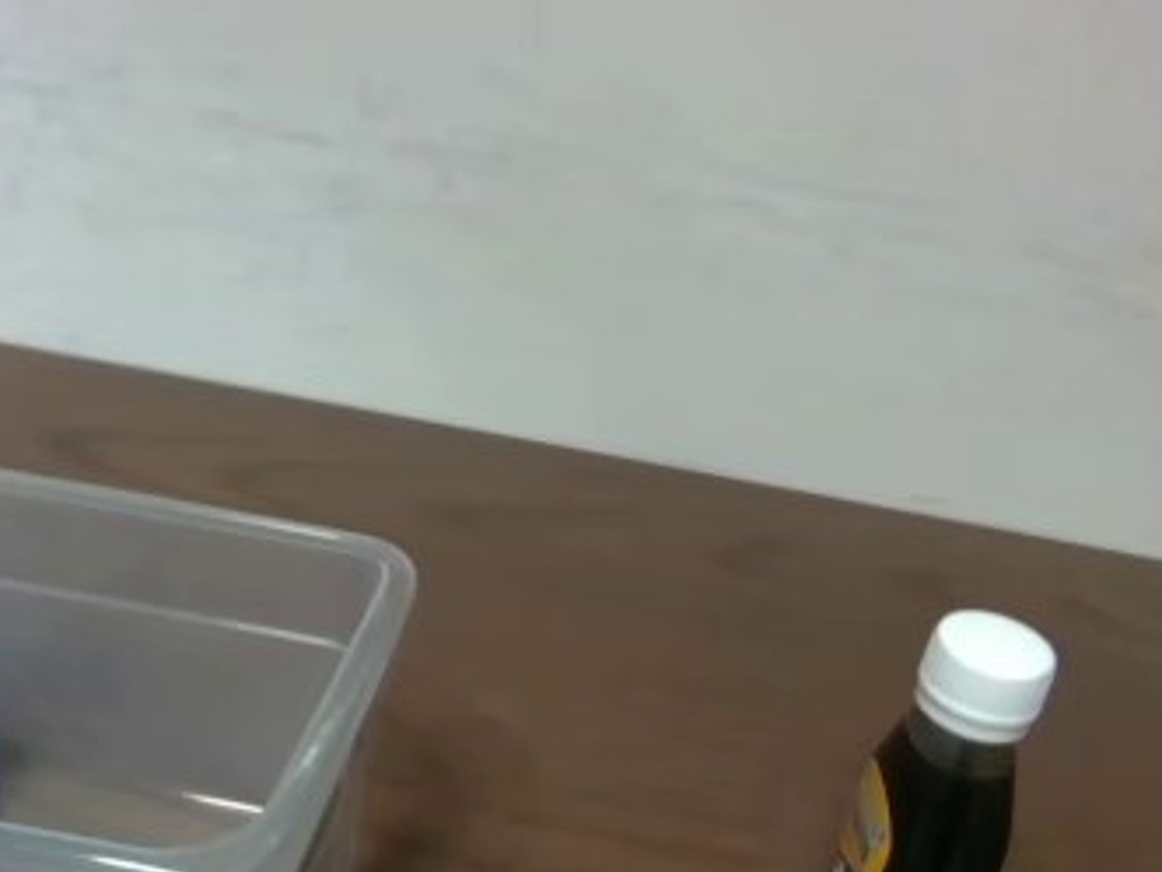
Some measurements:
| the white cap at [988, 663] width (real) | 29 millimeters. |
